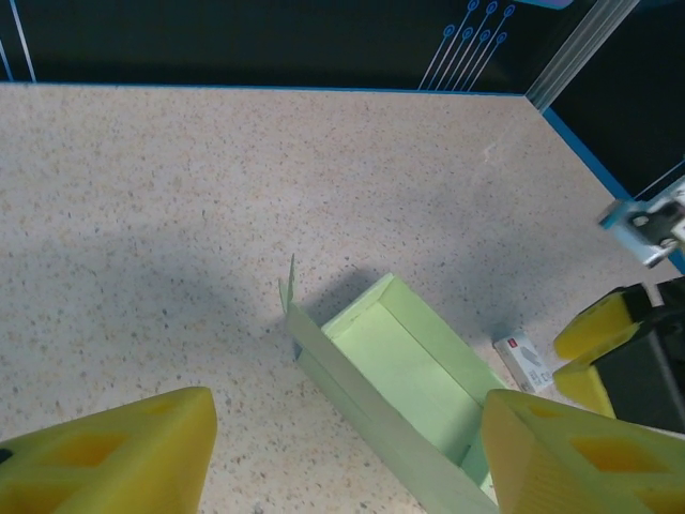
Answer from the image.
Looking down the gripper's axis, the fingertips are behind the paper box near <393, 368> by 20.6 cm.
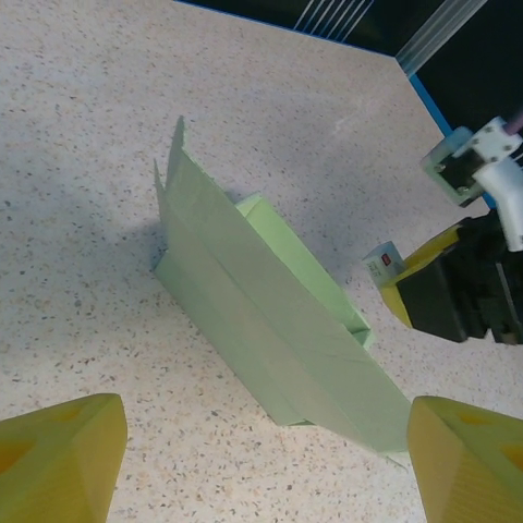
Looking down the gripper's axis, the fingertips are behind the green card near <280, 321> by 7.6 cm.
